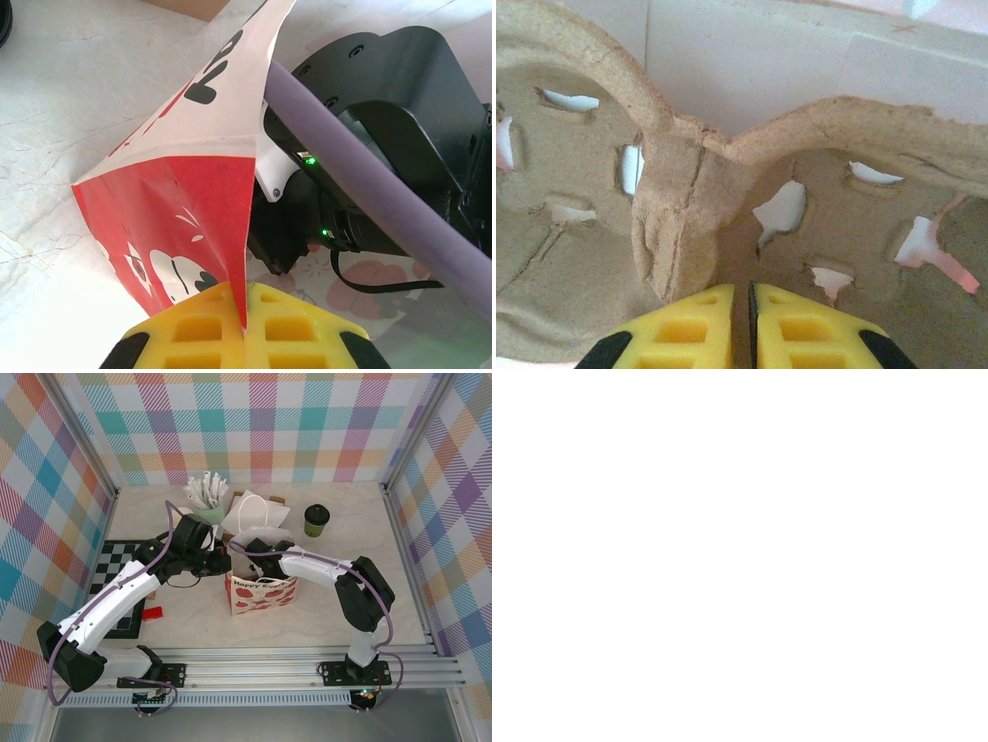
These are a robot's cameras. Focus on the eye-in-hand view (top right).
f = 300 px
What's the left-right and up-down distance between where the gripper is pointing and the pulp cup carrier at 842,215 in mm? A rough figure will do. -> right by 37 mm and up by 13 mm
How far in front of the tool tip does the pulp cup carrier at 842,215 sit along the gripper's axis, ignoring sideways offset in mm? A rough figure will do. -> 29 mm
